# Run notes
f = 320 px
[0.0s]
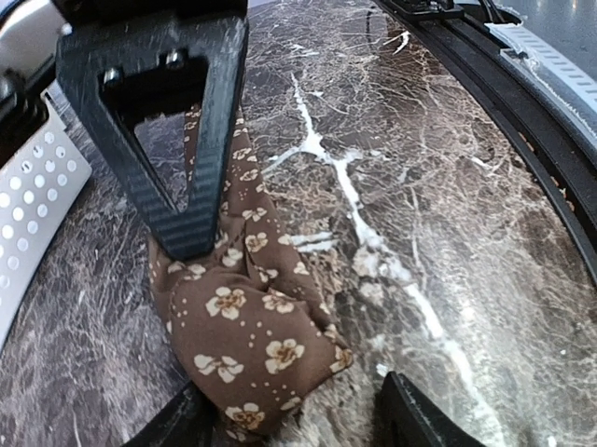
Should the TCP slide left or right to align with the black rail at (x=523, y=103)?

right

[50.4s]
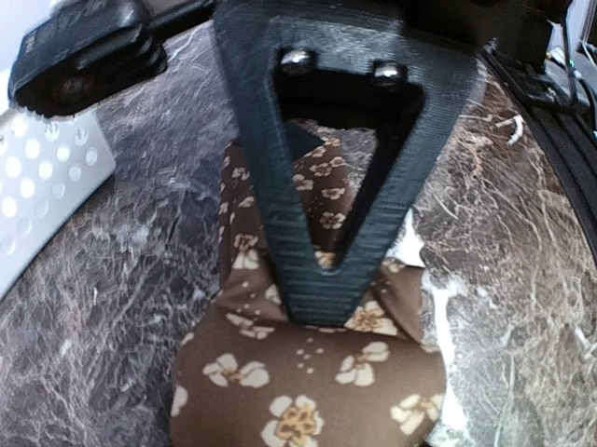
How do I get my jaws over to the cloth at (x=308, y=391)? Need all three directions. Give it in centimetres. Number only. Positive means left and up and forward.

[-0.1, 3.0, -2.1]

